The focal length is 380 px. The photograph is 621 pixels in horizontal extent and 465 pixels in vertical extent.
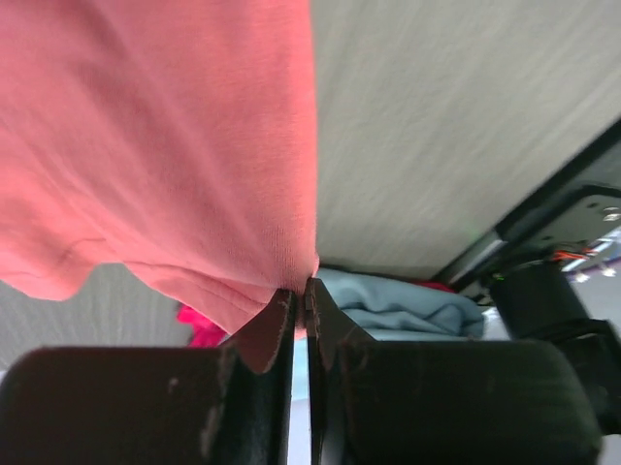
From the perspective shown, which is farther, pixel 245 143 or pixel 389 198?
pixel 389 198

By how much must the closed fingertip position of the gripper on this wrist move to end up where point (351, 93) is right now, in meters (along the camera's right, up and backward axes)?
(0.021, 0.081, -0.019)

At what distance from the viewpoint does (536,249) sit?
312mm

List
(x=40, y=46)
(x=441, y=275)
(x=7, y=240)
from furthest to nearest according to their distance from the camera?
(x=441, y=275) > (x=7, y=240) > (x=40, y=46)

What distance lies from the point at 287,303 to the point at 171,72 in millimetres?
93

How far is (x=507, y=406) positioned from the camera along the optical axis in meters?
0.031

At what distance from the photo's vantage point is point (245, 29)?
0.128 meters

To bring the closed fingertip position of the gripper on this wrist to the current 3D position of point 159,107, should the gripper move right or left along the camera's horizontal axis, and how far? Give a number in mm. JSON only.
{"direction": "left", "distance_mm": 55}

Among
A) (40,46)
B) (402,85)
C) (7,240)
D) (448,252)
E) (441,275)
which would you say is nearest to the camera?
(40,46)

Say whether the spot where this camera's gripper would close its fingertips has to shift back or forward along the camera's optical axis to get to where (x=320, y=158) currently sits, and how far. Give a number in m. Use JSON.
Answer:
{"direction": "forward", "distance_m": 0.049}

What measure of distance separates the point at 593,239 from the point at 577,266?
0.049 m

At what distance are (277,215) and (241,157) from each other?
3.0cm

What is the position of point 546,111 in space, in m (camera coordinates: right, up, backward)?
(0.123, 0.064, -0.197)

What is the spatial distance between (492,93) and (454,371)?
18.4 centimetres

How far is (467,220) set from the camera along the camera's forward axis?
272 mm

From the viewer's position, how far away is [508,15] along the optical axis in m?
0.150

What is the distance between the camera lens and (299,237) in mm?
143

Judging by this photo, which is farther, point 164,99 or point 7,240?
point 7,240

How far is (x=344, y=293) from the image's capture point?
11.42 inches

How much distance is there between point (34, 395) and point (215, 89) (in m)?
0.128

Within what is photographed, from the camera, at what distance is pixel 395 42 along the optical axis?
152mm

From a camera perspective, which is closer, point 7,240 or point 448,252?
point 7,240

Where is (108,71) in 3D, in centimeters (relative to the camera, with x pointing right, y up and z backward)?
(-7.4, 6.0, -13.8)

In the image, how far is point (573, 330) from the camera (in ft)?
0.858

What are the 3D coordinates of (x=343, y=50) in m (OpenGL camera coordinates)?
(0.013, 0.074, -0.152)

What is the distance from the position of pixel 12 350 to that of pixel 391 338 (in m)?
0.329

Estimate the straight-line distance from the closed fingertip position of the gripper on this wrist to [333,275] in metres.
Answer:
0.139
